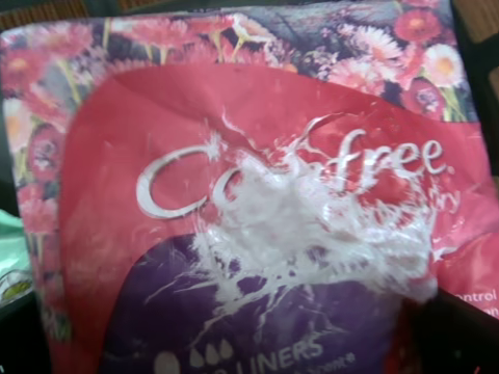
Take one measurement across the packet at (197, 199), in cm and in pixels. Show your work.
Actual size ≈ 11.6 cm
Endpoints: (22, 213), (488, 176)
Size in the image = √((488 - 22)² + (213 - 176)²) = 467 px
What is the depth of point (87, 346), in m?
0.073
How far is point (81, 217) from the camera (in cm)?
7.4
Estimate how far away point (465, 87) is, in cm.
9.0
